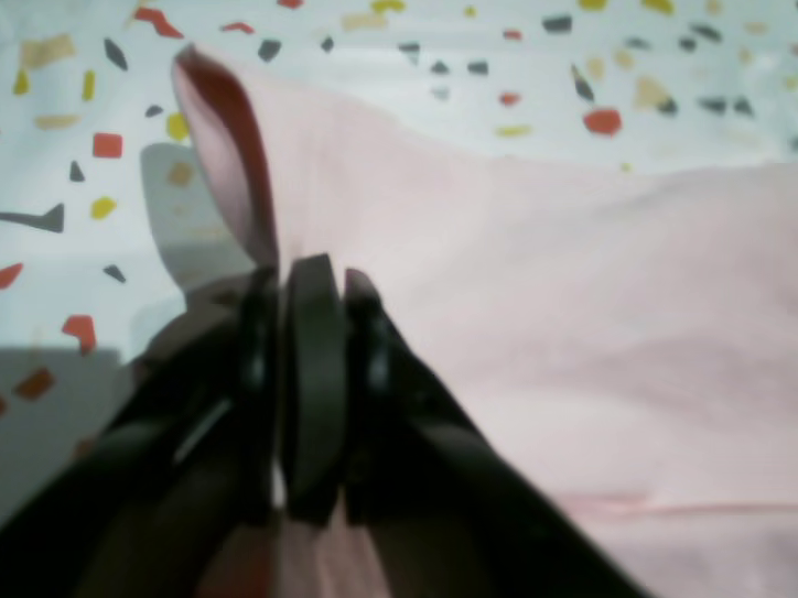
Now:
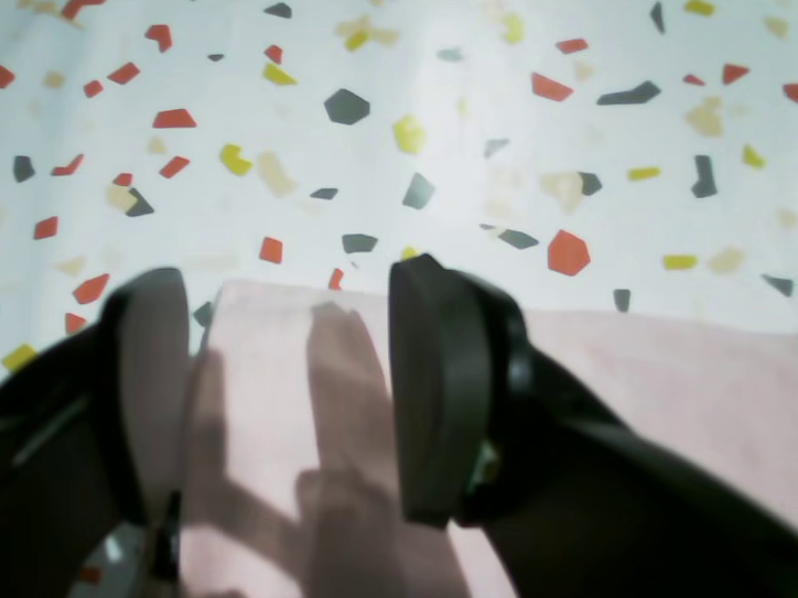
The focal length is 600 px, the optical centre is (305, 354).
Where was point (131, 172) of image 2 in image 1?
hidden
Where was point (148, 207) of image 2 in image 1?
hidden
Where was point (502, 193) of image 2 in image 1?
hidden
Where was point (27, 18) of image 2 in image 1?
out of view
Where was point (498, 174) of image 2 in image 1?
hidden
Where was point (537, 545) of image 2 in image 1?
on the gripper
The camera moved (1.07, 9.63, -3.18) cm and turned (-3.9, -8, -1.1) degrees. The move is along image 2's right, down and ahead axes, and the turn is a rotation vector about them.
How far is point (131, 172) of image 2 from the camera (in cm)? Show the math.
Same point in image 1: hidden, so can't triangulate
Depth ≈ 19.9 cm
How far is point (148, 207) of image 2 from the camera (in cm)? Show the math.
Same point in image 1: hidden, so can't triangulate
Depth ≈ 19.4 cm
